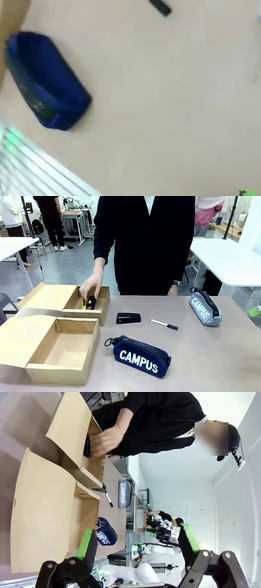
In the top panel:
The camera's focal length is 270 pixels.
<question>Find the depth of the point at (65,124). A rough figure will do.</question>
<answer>About 44 cm from the camera.</answer>
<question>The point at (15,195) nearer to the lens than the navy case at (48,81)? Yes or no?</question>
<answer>No.</answer>
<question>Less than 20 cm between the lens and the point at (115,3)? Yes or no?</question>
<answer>No.</answer>
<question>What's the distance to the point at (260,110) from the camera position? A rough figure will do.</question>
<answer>It's about 32 cm away.</answer>
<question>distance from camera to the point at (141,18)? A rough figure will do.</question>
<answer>Roughly 42 cm from the viewpoint.</answer>
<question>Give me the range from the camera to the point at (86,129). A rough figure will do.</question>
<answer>Depth: 46 cm.</answer>
